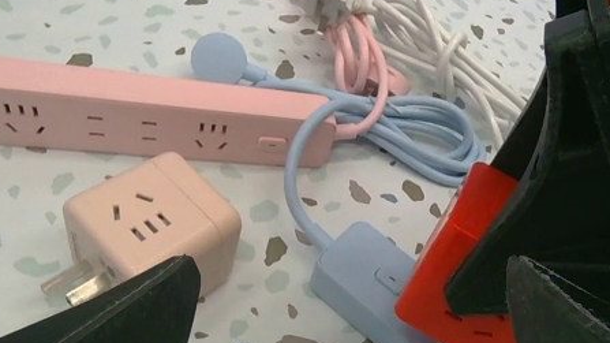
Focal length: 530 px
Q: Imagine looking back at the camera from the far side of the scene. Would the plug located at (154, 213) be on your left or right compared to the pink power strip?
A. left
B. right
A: A
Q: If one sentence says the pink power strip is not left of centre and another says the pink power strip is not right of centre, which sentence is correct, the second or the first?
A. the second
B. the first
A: A
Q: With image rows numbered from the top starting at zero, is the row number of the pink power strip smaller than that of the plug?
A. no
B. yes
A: B
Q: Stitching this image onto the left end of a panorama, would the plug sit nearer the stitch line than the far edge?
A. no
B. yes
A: A
